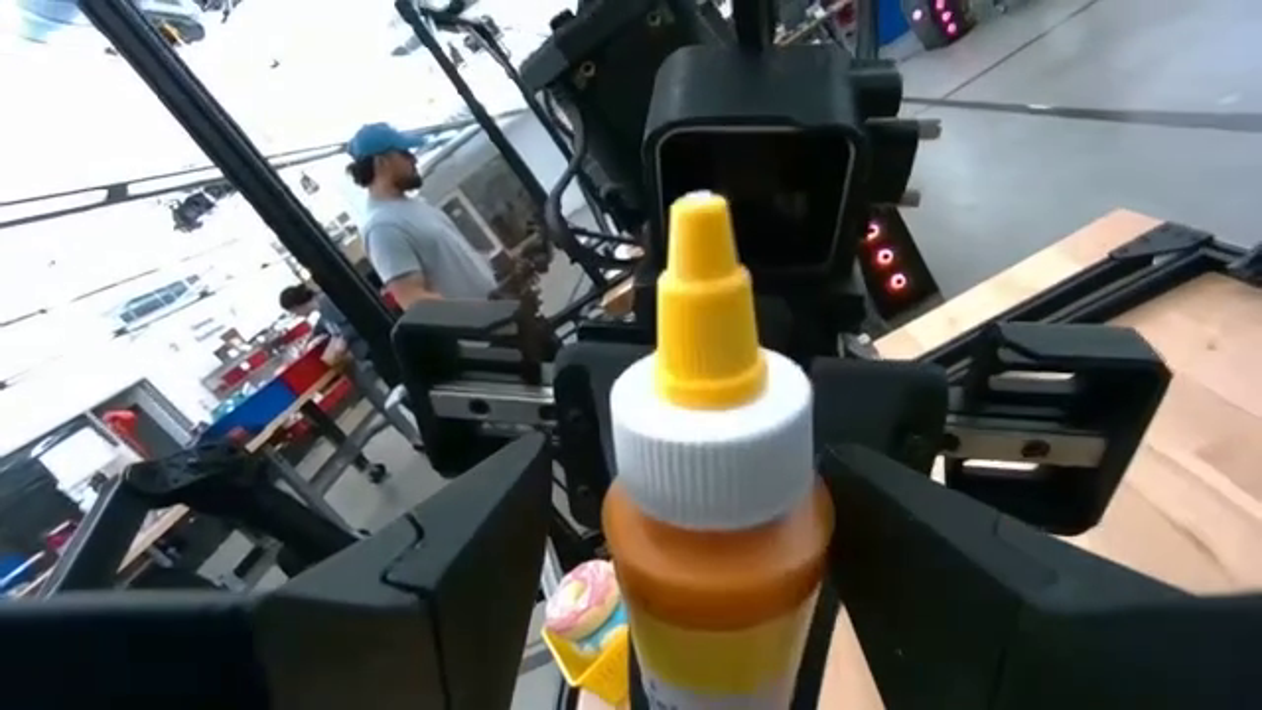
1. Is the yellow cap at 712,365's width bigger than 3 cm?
Nope
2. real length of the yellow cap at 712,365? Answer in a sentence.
A ruler laid along the yellow cap at 712,365 would read about 2.7 cm.
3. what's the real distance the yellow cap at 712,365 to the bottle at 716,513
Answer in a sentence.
The straight-line distance between the yellow cap at 712,365 and the bottle at 716,513 is 1.9 cm.
